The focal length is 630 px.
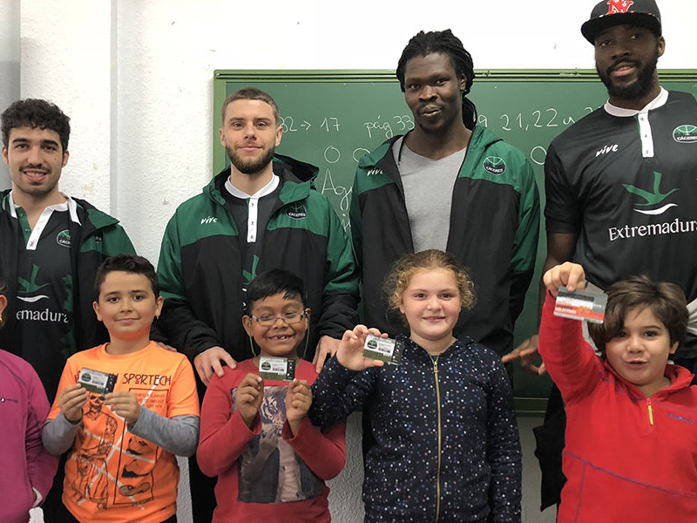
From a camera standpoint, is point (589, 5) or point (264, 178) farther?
point (589, 5)

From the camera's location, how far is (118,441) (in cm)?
210

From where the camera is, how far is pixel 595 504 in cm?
203

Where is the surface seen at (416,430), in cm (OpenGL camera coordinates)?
(22, -54, -203)

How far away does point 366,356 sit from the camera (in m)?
1.83

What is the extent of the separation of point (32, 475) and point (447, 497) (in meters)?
1.38

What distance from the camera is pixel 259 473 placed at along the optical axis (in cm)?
213

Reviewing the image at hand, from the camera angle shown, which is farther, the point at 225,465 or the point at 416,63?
the point at 416,63

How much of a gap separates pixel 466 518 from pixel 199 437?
912mm

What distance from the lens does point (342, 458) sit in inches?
84.0

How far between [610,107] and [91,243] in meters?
2.13

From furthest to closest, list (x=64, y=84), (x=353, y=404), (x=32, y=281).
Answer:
1. (x=64, y=84)
2. (x=32, y=281)
3. (x=353, y=404)

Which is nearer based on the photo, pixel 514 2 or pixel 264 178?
pixel 264 178

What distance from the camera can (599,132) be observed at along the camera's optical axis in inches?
97.2

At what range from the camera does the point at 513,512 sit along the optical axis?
205 cm

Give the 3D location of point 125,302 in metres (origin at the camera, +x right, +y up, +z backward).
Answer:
(-0.81, -0.15, -2.23)

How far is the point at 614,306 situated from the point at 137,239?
2.43m

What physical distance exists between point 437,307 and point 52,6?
2.66 m

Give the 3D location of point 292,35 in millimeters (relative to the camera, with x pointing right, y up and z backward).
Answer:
(-309, 1234, -3436)

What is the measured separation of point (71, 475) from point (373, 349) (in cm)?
118

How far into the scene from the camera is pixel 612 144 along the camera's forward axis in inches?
95.1

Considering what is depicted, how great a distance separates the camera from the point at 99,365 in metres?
2.20

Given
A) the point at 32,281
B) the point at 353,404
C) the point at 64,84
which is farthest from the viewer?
the point at 64,84
